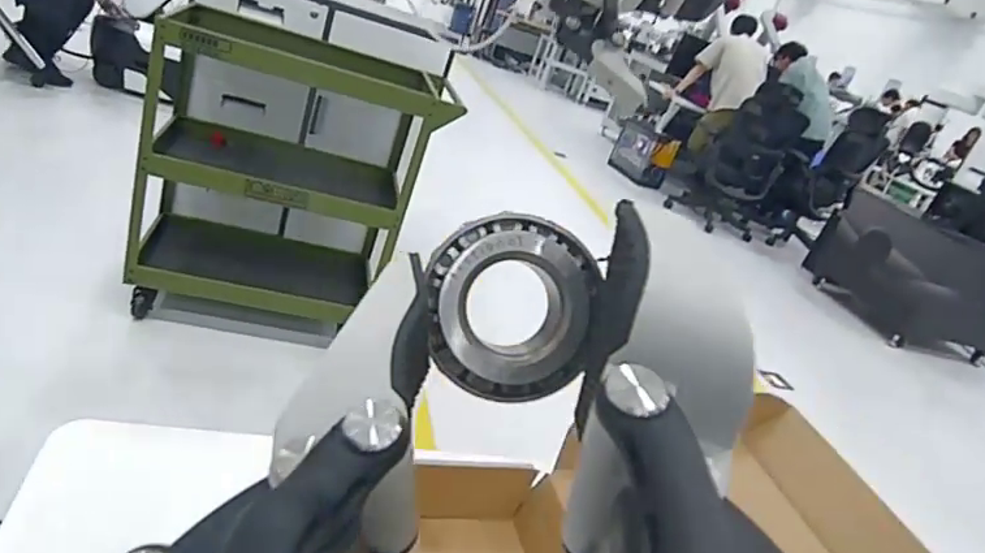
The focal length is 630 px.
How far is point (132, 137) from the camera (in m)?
2.456
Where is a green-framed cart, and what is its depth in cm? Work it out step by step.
Position in the image: (286, 155)
Edges: (269, 317), (314, 40)
Span in pixels = √((314 - 269)² + (317 - 40)²) = 281 px
Real span ≈ 71.5 cm
Distance = focal length · real span / span in pixels = 630 · 71.5 / 281 = 160.3 cm
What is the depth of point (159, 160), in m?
1.412
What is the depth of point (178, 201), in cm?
178.4
